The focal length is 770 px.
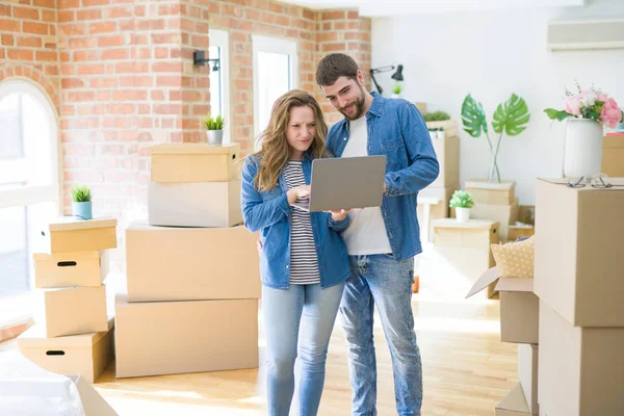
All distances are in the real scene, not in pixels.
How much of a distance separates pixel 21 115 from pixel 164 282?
1585 millimetres

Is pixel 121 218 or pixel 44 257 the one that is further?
pixel 121 218

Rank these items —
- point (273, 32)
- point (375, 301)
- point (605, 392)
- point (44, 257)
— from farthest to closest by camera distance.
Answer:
point (273, 32) → point (44, 257) → point (375, 301) → point (605, 392)

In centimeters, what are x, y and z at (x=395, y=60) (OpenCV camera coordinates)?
(72, -126, 661)

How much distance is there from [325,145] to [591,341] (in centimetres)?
113

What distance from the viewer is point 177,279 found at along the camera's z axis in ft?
12.9

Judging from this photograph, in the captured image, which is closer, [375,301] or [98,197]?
[375,301]

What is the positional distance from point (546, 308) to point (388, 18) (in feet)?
15.5

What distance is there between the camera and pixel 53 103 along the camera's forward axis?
4887mm

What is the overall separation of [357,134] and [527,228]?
355 cm

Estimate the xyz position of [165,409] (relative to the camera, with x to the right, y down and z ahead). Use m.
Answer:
(-0.67, 0.92, 3.52)

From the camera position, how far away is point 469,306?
540cm

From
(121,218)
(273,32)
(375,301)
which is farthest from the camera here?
(273,32)

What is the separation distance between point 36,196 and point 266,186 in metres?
2.63

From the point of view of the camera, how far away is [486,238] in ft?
18.8

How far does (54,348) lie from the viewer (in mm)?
3863

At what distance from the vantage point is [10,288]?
15.5 ft

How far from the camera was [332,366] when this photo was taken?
4.11 meters

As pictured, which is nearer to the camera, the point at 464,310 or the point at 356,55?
the point at 464,310

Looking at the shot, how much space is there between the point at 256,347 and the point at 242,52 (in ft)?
7.90

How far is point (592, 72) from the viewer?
19.7 feet

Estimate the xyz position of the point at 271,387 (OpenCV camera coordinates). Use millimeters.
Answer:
(-138, 619, 2656)

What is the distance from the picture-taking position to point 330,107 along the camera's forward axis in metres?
6.43
